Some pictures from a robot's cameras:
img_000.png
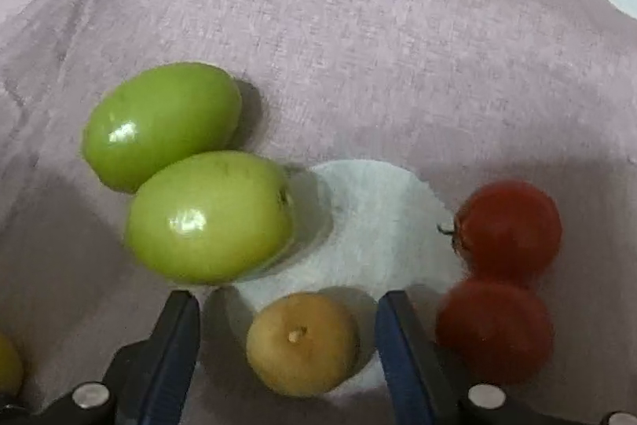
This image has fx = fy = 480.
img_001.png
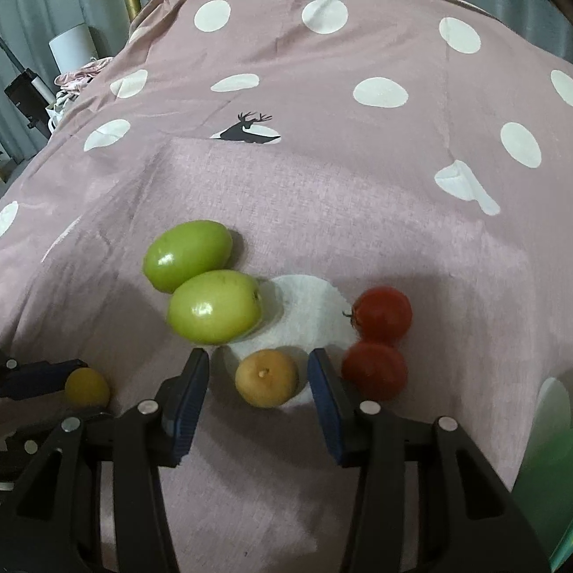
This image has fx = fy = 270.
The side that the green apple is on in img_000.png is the left.
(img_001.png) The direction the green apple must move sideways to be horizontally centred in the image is right.
